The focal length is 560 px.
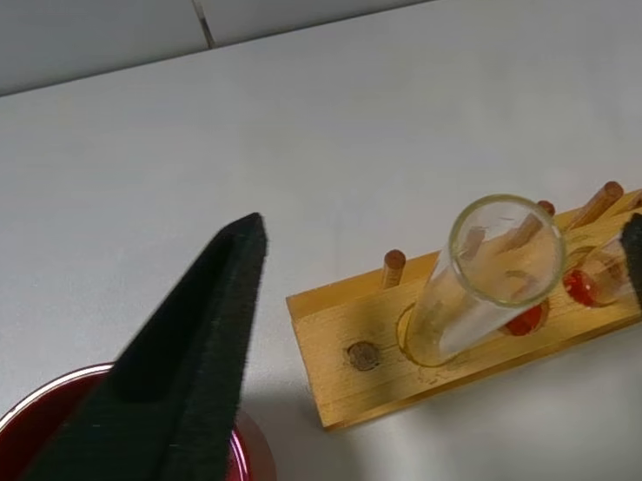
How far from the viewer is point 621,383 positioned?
241mm

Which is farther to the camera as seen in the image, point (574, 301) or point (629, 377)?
point (629, 377)

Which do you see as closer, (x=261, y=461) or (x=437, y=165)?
(x=261, y=461)

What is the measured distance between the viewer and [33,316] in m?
0.275

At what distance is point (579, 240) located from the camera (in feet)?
0.583

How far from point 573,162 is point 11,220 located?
0.283 meters

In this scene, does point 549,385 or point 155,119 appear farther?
point 155,119

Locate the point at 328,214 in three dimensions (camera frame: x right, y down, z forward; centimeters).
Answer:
(0.5, -1.3, 28.2)

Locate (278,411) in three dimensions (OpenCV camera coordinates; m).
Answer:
(-0.018, 0.075, 0.251)

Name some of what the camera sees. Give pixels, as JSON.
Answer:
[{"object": "yellow tube", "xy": [487, 266]}]

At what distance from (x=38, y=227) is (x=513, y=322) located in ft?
0.759

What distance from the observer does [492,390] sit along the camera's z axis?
0.806ft

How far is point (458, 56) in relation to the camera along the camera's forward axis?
0.309 meters

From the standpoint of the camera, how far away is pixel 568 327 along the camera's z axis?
0.170 meters

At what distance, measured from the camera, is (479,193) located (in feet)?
0.918

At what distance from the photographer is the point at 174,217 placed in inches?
11.31

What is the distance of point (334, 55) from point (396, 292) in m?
0.183

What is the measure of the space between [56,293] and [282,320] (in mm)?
106
